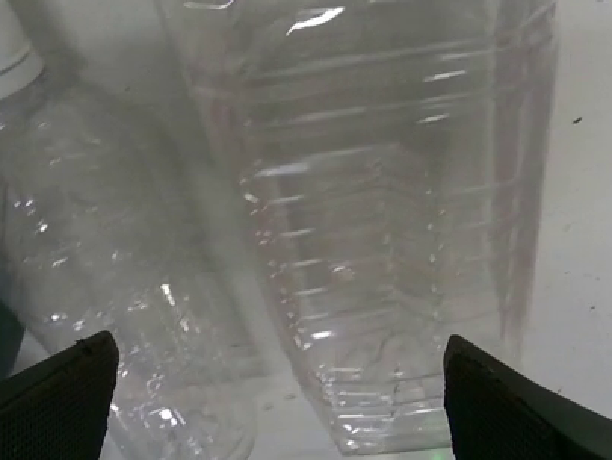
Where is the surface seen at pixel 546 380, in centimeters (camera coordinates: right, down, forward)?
(13.0, 8.1, 31.4)

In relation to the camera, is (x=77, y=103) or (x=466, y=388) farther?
(x=77, y=103)

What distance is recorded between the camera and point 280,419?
0.338m

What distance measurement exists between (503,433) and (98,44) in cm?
16.8

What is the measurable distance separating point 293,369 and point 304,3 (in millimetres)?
186

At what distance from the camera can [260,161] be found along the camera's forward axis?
0.224 metres

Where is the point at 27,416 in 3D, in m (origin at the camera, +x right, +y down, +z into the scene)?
(-0.049, 0.032, 0.100)

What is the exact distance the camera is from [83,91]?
205 millimetres

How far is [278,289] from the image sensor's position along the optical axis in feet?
0.877

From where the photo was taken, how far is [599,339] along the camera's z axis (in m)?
0.292

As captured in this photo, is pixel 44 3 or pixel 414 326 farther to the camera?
pixel 414 326

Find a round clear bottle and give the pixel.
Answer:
(92, 286)

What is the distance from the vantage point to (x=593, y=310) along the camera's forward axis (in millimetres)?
278

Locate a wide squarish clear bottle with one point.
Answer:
[380,165]

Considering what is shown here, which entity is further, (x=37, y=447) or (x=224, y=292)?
(x=224, y=292)

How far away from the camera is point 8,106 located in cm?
17.7

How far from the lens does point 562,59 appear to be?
0.655ft

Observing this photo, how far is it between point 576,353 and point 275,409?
164mm

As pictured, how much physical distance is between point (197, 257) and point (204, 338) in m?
0.051
